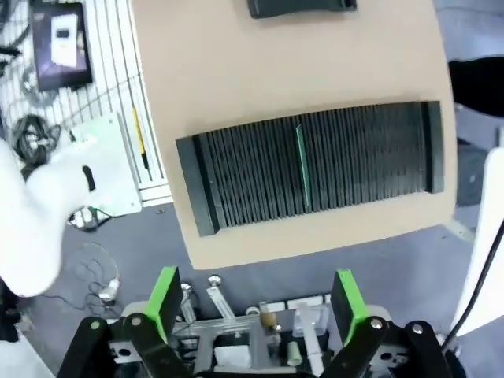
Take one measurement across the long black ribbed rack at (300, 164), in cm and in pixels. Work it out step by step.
Real size ≈ 17.7 cm
Edge pixels: (306, 113), (324, 210)
Size in pixels = √((324 - 306)² + (210 - 113)²) = 99 px
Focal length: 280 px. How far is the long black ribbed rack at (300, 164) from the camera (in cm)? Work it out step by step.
Distance from the camera = focal length · real size / size in pixels = 280 · 17.7 / 99 = 50.1 cm
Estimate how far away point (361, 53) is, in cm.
44.0
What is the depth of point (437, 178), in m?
0.460
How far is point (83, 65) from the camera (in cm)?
54.3
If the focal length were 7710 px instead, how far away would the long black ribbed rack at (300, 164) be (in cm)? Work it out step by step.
Distance from the camera = focal length · real size / size in pixels = 7710 · 17.7 / 99 = 1378.5 cm
